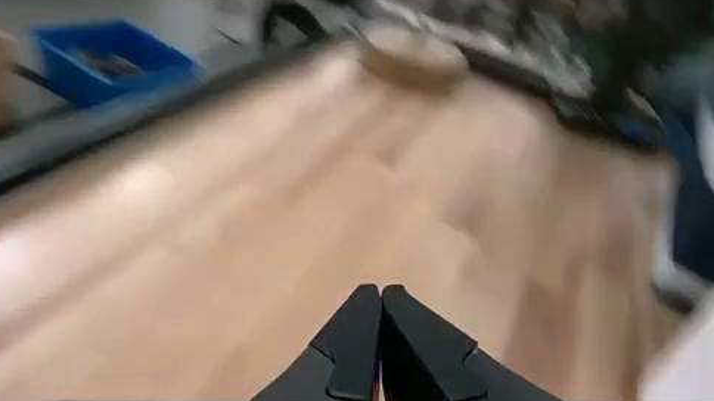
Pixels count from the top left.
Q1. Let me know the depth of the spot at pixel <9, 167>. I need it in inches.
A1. ~12.9 in

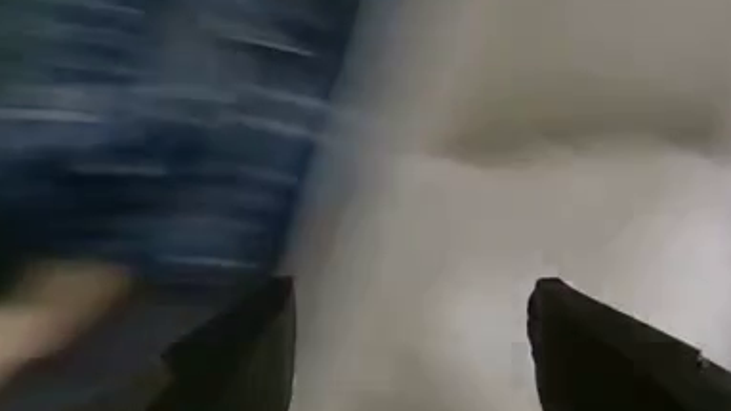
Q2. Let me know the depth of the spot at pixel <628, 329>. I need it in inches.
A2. ~3.2 in

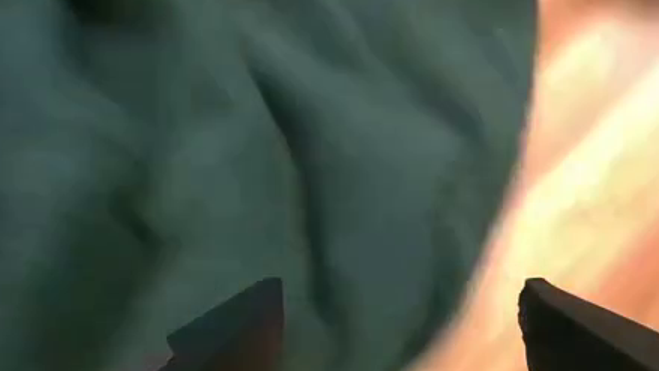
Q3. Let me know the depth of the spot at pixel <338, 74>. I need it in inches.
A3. ~7.8 in

